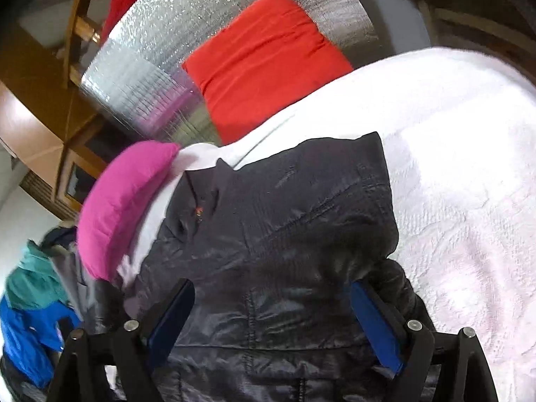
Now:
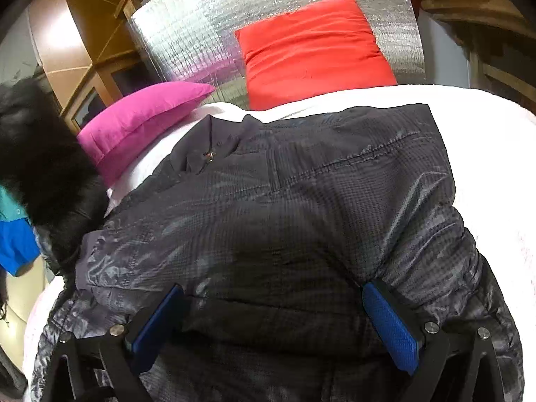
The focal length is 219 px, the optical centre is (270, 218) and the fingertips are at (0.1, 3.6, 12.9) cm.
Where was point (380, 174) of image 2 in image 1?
[331, 230]
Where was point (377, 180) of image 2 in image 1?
[330, 237]
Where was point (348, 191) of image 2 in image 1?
[309, 249]
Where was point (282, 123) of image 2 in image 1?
[249, 169]
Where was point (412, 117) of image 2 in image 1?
[355, 158]
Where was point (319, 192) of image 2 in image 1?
[287, 253]
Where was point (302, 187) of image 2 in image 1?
[274, 248]
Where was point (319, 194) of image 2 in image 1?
[287, 255]
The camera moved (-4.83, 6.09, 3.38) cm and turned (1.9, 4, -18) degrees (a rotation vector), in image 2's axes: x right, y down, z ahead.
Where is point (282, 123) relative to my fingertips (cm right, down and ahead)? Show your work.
In image 1: (249, 169)
Lens distortion: too large to triangulate
Depth: about 28.0 cm
Right of the camera: about 1.6 cm
Down from the camera: about -13.1 cm
Offset = (right, down, depth) - fingertips = (1.6, -13.1, 28.0) - (0.1, 3.6, 12.9) = (1.5, -16.7, 15.1) cm
Between the fingers? no
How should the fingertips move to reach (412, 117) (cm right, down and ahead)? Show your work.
In image 1: (355, 158)
Lens distortion: too large to triangulate
Depth: about 14.3 cm
Right of the camera: about 12.0 cm
Down from the camera: about -8.6 cm
Offset = (right, down, depth) - fingertips = (12.0, -8.6, 14.3) - (0.1, 3.6, 12.9) = (11.9, -12.2, 1.4) cm
Between the fingers? no
